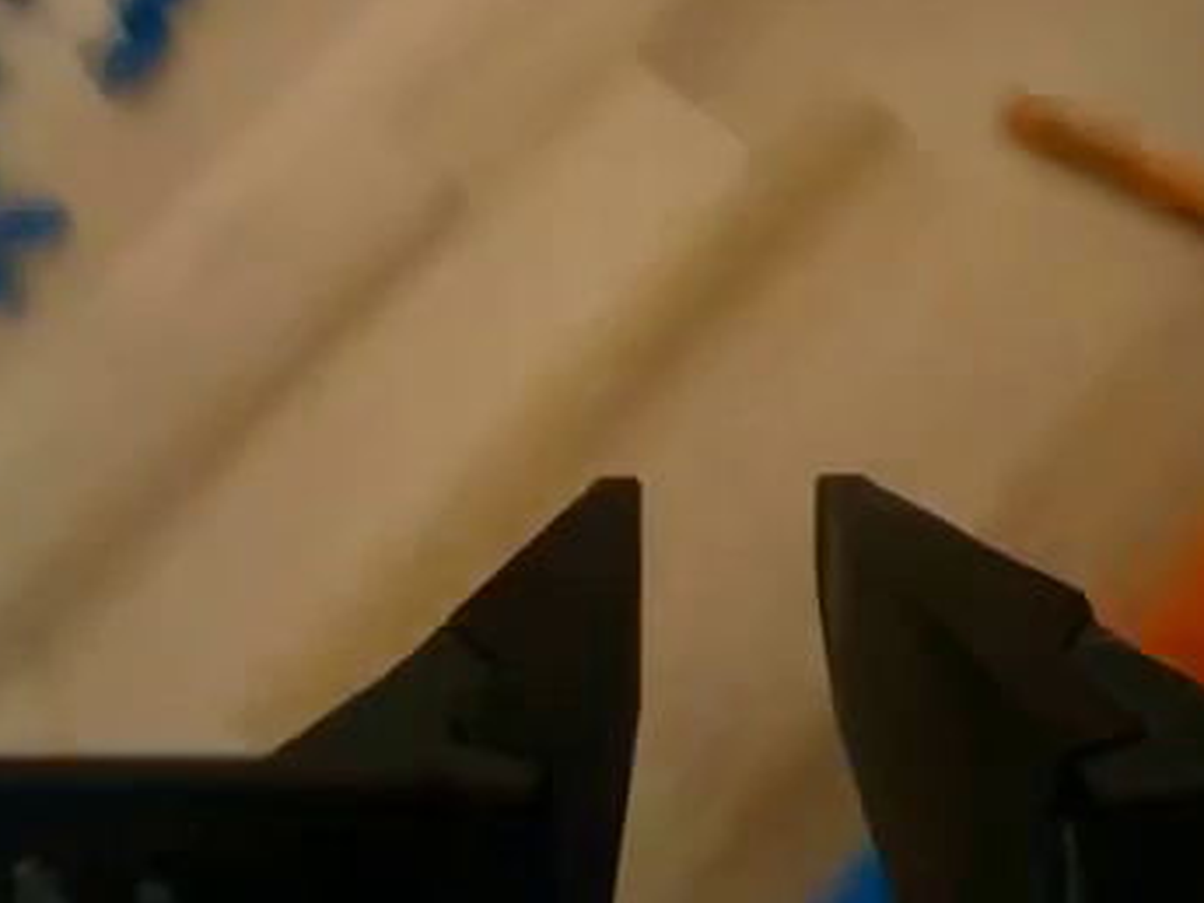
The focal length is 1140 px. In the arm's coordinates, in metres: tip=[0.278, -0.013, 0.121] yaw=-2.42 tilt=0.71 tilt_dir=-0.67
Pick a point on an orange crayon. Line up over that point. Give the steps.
Orange crayon: pixel (1184, 201)
Where the gripper would land: (794, 652)
Error right in the picture ≈ 0.088 m
Error up in the picture ≈ 0.092 m
Picture right, in the arm's axes = (cos(yaw), sin(yaw)) = (cos(-2.42), sin(-2.42)) = (-0.751, -0.661)
Picture up, in the arm's axes = (-sin(yaw), cos(yaw)) = (0.661, -0.751)
Move = error right * picture right + error up * picture up = 0.088 * (-0.751, -0.661) + 0.092 * (0.661, -0.751) = (-0.005, -0.127) m
New position = tip + move = (0.278, -0.013) + (-0.005, -0.127) = (0.273, -0.140) m
Length of the move = sqrt((-0.005)^2 + (-0.127)^2) = 0.127 m
Lined up before moving (within 0.02 m)? 0.127 >= 0.02, so no
